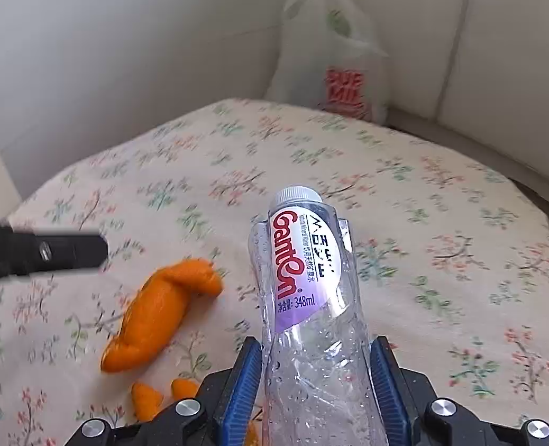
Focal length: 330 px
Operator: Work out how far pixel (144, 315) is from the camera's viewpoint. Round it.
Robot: 18 centimeters
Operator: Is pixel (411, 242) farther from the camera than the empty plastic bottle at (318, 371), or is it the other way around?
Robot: pixel (411, 242)
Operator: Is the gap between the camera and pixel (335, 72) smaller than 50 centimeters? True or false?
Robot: false
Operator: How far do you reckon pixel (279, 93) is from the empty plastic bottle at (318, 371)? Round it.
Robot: 76 centimeters
